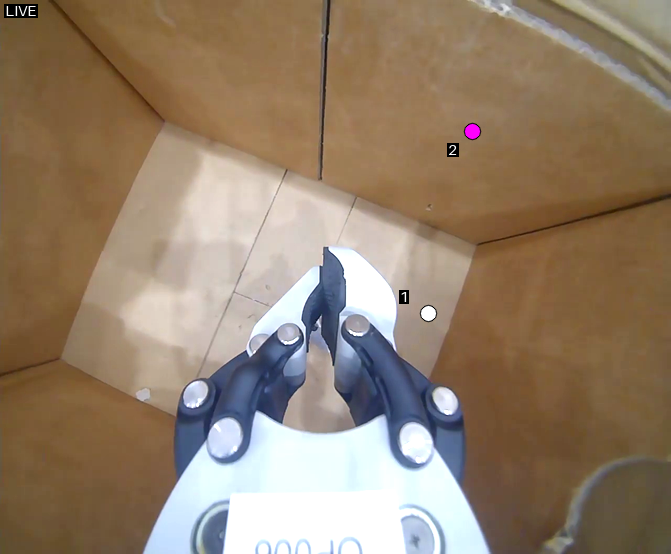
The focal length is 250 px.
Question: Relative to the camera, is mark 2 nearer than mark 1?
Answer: yep

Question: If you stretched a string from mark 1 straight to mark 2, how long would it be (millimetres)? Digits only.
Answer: 143

